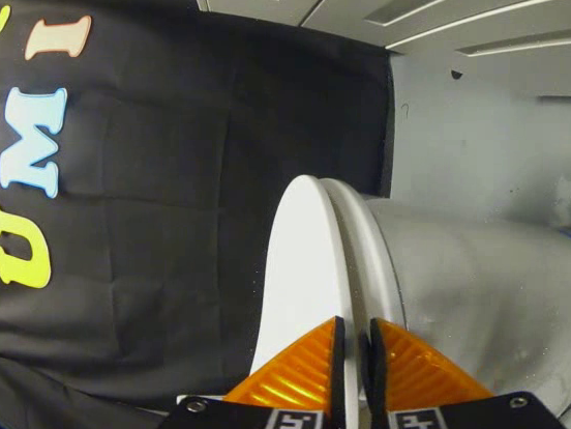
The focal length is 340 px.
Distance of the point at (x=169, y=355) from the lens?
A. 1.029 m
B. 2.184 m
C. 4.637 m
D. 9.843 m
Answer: A
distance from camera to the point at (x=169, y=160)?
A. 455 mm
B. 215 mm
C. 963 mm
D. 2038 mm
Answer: C
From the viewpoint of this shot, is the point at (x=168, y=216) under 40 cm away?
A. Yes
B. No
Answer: B
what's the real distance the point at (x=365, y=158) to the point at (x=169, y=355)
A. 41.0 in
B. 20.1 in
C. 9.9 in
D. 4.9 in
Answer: A
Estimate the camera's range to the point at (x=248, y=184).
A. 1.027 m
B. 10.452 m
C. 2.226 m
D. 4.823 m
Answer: A
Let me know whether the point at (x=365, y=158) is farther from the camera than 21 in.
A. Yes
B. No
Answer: A
